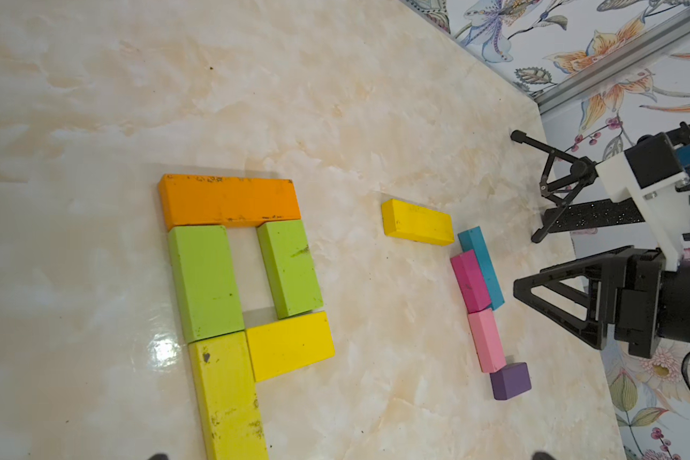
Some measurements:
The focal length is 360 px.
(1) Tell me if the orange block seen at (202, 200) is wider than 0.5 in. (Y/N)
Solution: Y
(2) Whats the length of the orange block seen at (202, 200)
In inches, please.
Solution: 3.3
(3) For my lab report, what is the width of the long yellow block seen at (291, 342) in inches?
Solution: 1.2
